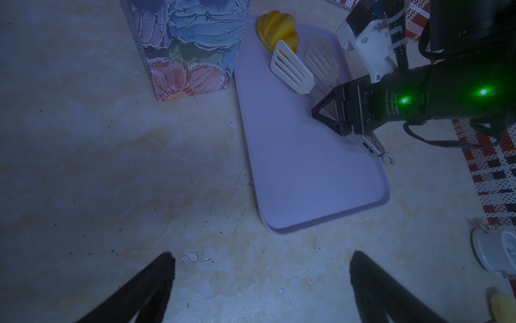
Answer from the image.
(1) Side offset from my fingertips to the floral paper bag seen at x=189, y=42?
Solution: Left by 76mm.
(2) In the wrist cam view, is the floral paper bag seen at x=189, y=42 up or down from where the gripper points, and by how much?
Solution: Up by 106mm.
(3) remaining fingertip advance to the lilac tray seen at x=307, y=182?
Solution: 191mm.
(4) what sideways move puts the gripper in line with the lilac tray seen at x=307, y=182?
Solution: Right by 78mm.
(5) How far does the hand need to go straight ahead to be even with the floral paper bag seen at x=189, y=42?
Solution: 170mm.
